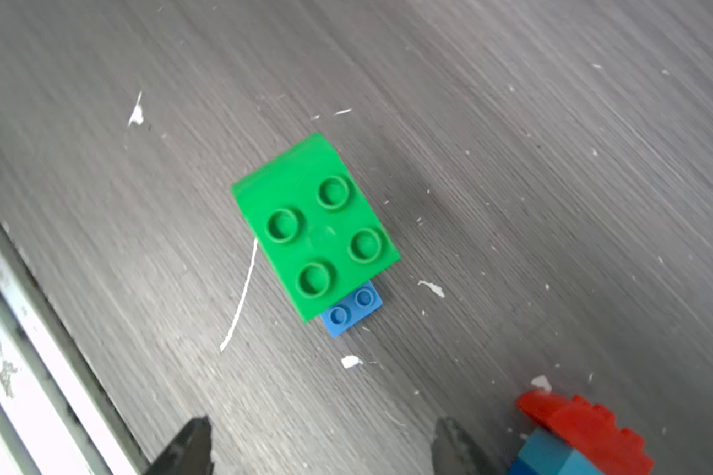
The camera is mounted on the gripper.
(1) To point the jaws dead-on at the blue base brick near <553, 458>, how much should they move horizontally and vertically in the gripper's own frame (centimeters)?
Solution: Go 10cm right and 8cm down.
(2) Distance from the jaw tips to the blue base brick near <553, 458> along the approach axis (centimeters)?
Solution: The blue base brick near <553, 458> is 5cm ahead.
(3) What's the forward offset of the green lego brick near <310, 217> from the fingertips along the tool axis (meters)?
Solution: 0.03m or so.
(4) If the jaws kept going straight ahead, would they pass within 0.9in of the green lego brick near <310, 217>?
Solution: No
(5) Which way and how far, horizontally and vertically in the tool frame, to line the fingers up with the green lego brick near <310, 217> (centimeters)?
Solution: Move the gripper 1cm left and 4cm up.
